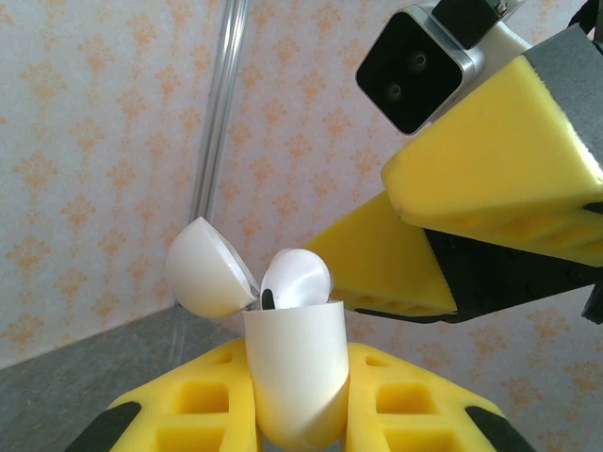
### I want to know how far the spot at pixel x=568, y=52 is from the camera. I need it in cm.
Somewhere near 8 centimeters.

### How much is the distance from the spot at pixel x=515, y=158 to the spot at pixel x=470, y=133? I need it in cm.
1 centimeter

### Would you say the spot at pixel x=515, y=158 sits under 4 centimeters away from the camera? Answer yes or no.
no

